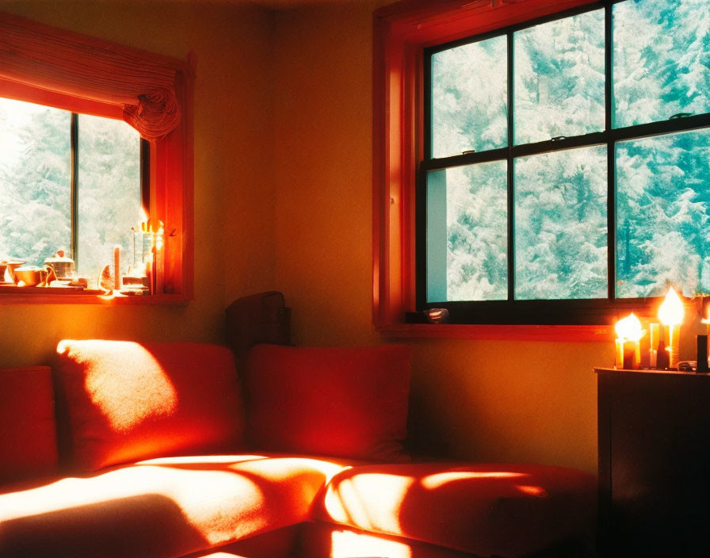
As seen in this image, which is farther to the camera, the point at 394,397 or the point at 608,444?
the point at 394,397

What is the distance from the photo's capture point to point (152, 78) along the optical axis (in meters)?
3.32

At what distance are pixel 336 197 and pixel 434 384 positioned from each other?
114cm

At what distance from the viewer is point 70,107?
3127mm

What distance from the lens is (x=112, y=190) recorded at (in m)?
3.32

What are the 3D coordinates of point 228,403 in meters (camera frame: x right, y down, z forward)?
(-0.58, 0.56, 3.10)

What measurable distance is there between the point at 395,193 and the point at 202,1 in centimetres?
148

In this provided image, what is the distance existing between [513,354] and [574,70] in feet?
4.10

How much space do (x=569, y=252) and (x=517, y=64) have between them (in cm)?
91

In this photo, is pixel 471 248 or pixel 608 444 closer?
pixel 608 444

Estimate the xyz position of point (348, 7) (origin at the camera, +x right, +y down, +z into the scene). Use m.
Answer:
(-0.04, -1.45, 3.64)

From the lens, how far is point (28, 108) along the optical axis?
9.96ft

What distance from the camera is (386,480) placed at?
2381 mm

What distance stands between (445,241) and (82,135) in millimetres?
1811

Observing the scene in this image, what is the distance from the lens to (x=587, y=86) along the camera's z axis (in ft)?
9.44

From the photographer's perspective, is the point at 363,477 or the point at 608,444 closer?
the point at 608,444

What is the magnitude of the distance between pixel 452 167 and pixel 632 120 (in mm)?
888

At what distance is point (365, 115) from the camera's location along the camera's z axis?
140 inches

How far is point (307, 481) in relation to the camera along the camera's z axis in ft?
8.47

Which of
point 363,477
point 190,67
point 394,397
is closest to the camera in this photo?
point 363,477

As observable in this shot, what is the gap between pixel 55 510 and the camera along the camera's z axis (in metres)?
2.04

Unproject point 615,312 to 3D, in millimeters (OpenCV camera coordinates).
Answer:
(1040, 135, 2719)

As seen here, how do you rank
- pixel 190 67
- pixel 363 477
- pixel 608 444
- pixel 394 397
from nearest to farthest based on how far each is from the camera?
pixel 608 444, pixel 363 477, pixel 394 397, pixel 190 67
